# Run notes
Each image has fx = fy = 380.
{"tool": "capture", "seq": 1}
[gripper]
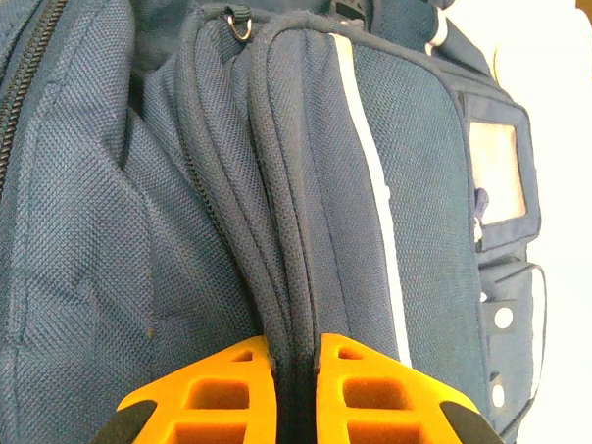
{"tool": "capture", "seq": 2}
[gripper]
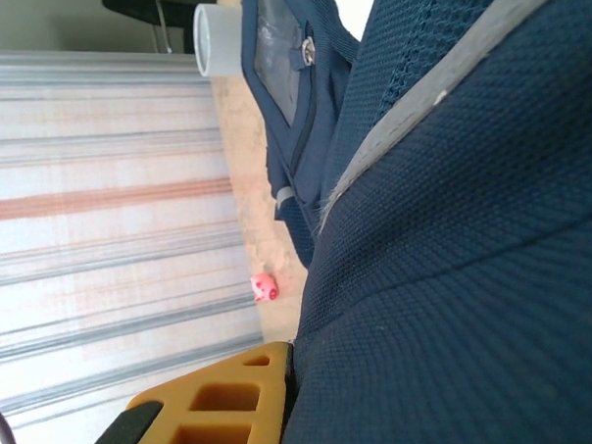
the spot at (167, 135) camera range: 738 mm.
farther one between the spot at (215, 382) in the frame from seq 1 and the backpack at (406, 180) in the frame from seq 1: The backpack at (406, 180) in the frame from seq 1.
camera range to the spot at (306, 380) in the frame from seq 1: 79 mm.
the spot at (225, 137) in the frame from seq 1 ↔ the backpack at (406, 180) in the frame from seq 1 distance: 76 mm.
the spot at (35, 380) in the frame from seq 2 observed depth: 590 mm.
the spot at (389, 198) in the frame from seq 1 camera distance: 131 mm.
